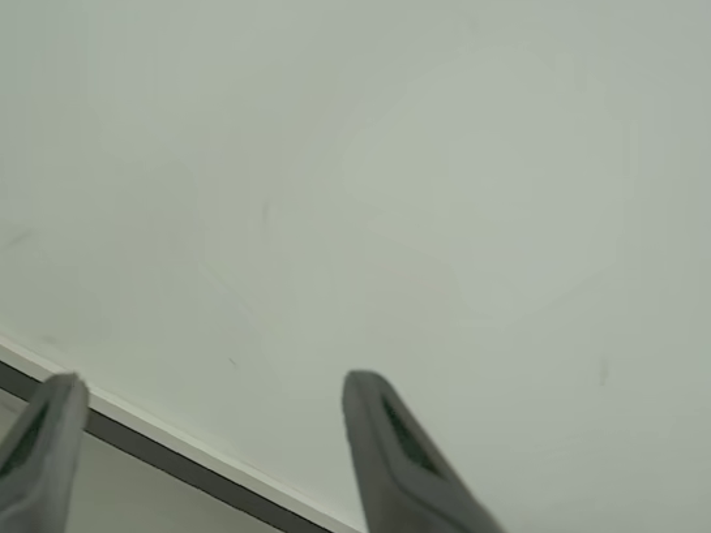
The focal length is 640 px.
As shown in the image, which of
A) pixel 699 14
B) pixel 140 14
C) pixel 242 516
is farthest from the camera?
pixel 242 516

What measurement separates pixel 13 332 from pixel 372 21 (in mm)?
498

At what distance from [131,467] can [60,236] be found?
318 mm

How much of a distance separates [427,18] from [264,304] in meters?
0.313

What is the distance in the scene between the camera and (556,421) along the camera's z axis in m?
0.815

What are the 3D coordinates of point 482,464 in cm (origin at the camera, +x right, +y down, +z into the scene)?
(15.8, 25.2, 83.4)

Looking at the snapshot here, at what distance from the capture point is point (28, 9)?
539 millimetres

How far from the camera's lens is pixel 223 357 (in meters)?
0.720

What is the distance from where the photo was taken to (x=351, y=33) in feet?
1.951

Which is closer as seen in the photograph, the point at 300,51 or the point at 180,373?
the point at 300,51

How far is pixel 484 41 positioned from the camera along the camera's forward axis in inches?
24.22

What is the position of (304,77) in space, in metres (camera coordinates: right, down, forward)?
(-0.048, -0.171, 0.604)

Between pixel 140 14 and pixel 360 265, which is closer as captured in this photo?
pixel 140 14

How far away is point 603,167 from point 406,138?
0.625 feet

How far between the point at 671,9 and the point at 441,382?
0.413 m

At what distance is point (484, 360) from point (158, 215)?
0.400m

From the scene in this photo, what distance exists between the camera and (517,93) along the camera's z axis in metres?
0.639

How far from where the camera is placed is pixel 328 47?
59.6cm

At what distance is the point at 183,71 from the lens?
0.582 m

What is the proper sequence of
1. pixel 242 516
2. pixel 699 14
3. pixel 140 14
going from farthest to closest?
pixel 242 516, pixel 699 14, pixel 140 14

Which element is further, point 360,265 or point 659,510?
point 659,510

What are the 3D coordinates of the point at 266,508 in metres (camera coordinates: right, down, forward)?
(-0.114, 0.328, 0.828)

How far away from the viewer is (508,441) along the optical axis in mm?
823
